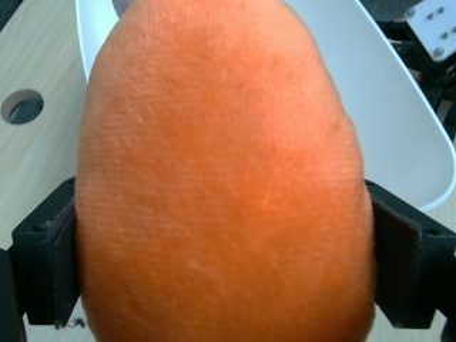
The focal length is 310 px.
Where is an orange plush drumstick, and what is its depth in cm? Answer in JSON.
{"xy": [221, 177], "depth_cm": 6.0}
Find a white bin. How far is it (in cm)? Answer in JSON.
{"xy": [399, 121], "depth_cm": 19.5}
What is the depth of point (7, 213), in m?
0.308
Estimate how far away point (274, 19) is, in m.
0.067
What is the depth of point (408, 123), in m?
0.190
